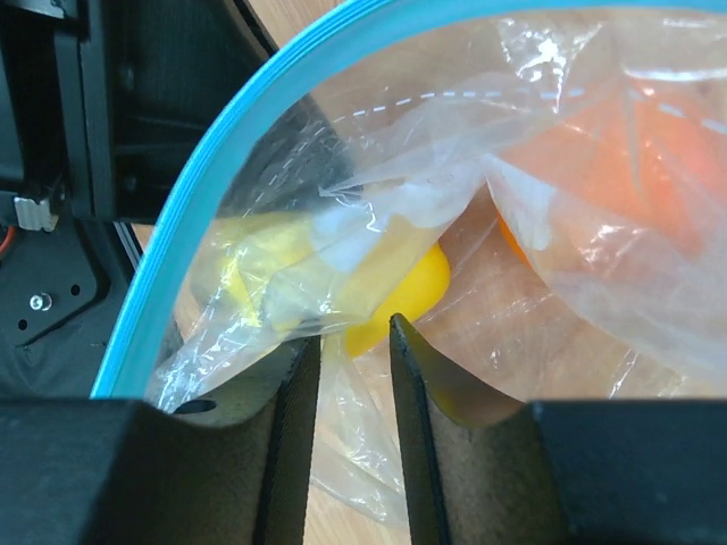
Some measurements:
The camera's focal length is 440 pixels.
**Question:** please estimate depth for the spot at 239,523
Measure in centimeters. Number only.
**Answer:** 6.2

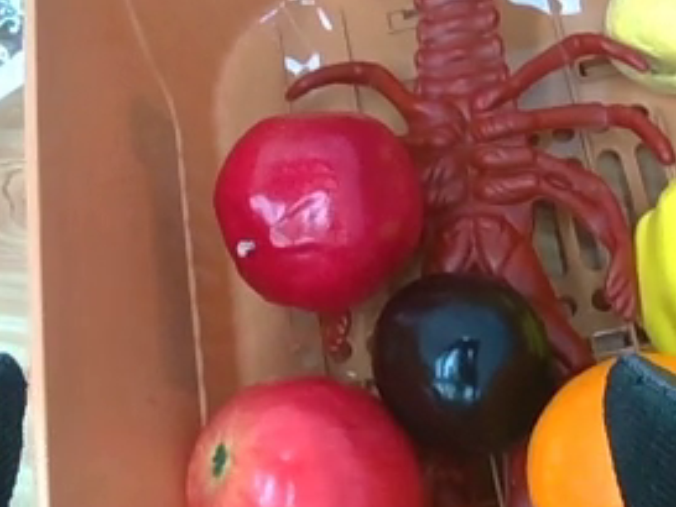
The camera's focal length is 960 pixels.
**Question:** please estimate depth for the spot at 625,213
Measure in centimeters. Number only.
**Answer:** 38.4

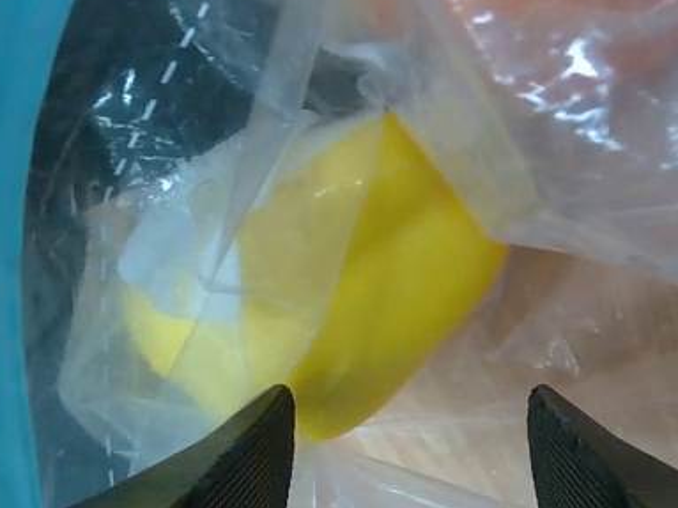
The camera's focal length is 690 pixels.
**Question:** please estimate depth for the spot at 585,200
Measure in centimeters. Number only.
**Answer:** 16.0

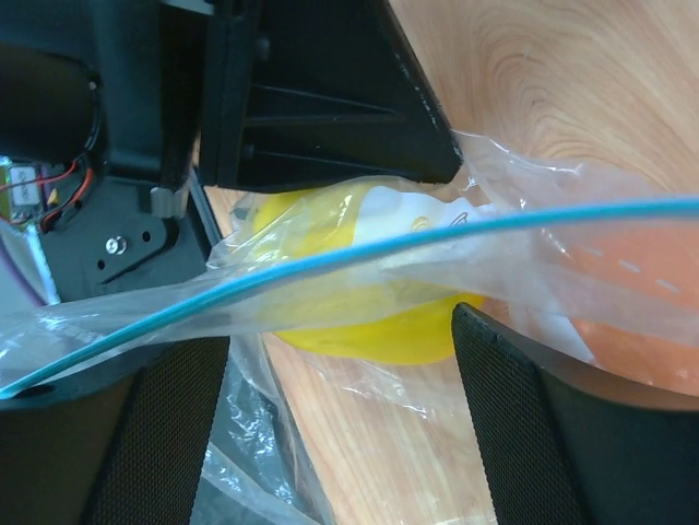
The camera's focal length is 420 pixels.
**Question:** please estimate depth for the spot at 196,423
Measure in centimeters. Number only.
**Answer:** 11.8

